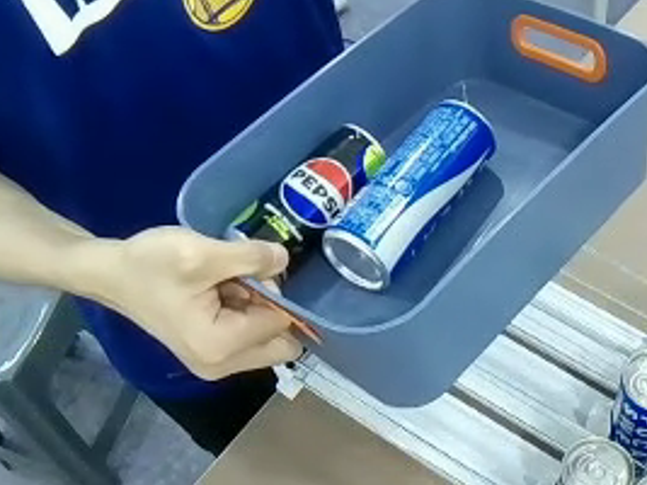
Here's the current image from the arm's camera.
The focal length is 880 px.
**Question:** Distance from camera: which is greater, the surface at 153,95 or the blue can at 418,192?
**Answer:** The surface at 153,95

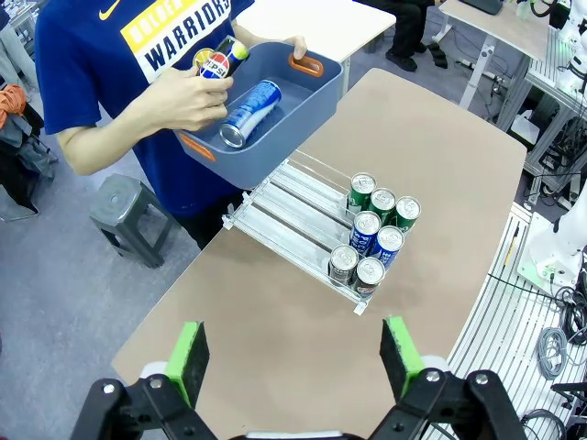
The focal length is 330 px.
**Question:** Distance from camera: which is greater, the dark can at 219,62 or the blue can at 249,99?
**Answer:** The blue can

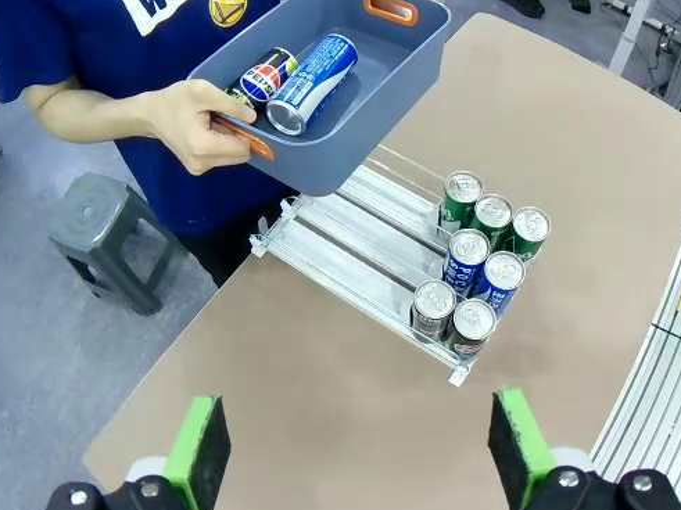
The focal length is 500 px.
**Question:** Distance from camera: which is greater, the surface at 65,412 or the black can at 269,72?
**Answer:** The surface at 65,412

